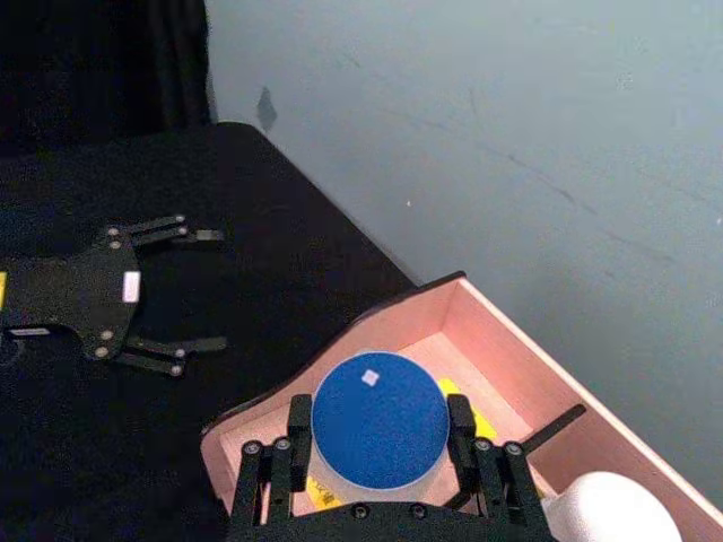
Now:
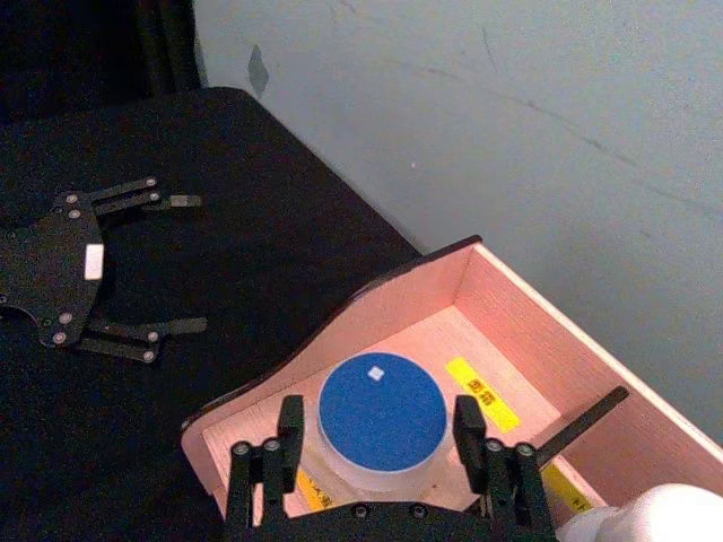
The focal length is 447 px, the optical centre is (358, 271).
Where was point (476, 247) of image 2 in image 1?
[460, 282]
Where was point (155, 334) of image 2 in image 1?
[182, 351]
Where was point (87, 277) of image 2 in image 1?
[125, 299]
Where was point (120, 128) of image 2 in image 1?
[137, 159]
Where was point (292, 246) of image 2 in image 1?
[295, 274]
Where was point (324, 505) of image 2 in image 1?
[326, 504]
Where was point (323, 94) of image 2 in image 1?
[327, 135]
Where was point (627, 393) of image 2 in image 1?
[585, 410]
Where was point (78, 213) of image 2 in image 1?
[118, 244]
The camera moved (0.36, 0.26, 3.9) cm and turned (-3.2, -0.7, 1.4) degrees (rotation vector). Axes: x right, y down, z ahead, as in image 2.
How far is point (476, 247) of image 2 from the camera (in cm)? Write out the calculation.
Match in image 1: (460, 282)
Lens distortion: small
With the camera's turn undone = (460, 282) rotated by (3.2, 0.7, -1.4) degrees = (466, 254)
Parallax in x = 466 - 476 = -10 px
Pixels from centre = 466 - 358 = 108 px
Depth = (focal length * move right - pixels from centre * move ahead) / parallax = (447 * 0.36 - 108 * 3.9) / (-10) = (160.92 - 421.2) / (-10) = -260.28 / (-10) = 26.0 cm
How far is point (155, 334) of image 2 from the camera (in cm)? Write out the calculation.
Match in image 1: (182, 351)
Lens distortion: small
With the camera's turn undone = (182, 351) rotated by (3.2, 0.7, -1.4) degrees = (191, 329)
Parallax in x = 191 - 155 = 36 px
Pixels from centre = 191 - 358 = -167 px
Depth = (focal length * move right - pixels from centre * move ahead) / parallax = (447 * 0.36 - (-167) * 3.9) / 36 = (160.92 - (-651.3)) / 36 = 812.22 / 36 = 22.6 cm
